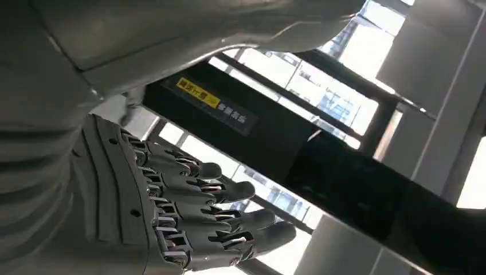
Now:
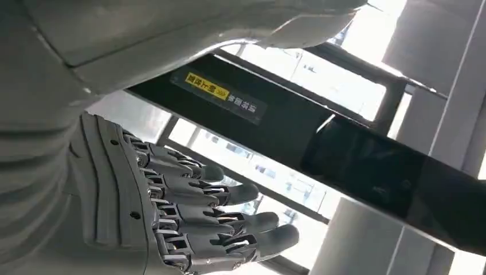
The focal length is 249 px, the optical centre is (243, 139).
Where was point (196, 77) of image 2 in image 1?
[188, 83]
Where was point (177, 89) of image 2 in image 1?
[168, 93]
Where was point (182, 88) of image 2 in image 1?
[173, 93]
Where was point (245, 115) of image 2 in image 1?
[234, 125]
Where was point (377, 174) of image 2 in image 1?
[360, 194]
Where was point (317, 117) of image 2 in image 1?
[306, 131]
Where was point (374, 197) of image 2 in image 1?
[356, 216]
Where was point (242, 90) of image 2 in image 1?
[233, 100]
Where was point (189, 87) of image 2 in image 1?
[180, 93]
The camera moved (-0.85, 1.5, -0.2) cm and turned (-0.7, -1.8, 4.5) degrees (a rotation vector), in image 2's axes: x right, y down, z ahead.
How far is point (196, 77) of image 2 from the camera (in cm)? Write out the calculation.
In image 1: (188, 83)
Lens distortion: small
With the camera's turn undone = (188, 83) rotated by (0.7, 1.8, -4.5) degrees = (192, 84)
Parallax in y = 84 - 77 = 7 px, too small to triangulate
Depth by eye ≈ 50.6 cm
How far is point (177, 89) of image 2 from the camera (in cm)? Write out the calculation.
In image 1: (168, 93)
Lens distortion: small
With the camera's turn undone = (168, 93) rotated by (0.7, 1.8, -4.5) degrees = (173, 96)
Parallax in y = 96 - 89 = 7 px, too small to triangulate
Depth by eye ≈ 50.3 cm
